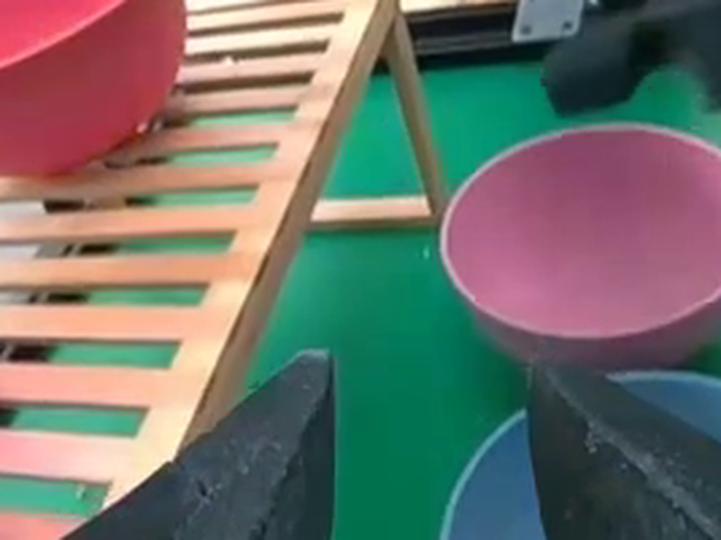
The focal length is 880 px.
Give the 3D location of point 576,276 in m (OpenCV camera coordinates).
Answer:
(0.118, 0.003, 0.482)

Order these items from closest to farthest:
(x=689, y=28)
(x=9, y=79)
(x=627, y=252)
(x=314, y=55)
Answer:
(x=689, y=28)
(x=9, y=79)
(x=314, y=55)
(x=627, y=252)

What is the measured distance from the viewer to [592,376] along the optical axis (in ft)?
0.327

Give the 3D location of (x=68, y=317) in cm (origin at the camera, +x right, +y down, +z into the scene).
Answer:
(-10.5, 1.7, 31.3)

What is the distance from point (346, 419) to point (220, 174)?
0.570 feet

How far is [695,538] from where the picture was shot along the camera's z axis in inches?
2.58

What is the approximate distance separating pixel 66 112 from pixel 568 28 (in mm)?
439

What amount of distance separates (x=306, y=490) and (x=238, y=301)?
22.0 cm

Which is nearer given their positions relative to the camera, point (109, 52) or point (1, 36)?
point (109, 52)

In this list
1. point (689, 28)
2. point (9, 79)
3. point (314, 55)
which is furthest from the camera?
point (314, 55)

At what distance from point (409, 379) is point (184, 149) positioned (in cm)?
18.4

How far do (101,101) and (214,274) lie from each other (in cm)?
9.8

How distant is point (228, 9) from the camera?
18.85 inches

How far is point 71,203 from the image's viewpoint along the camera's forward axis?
0.378m

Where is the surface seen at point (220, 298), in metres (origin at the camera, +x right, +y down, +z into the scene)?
(-0.048, 0.009, 0.302)

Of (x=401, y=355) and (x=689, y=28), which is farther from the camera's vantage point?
(x=401, y=355)

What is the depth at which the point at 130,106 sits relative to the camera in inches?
14.35

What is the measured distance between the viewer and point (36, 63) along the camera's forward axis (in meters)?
0.321

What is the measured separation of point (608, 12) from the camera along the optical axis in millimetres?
644

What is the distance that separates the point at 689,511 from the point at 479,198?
16.02 inches

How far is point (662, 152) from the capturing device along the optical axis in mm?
457

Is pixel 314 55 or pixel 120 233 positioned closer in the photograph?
pixel 120 233

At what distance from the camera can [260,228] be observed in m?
0.324
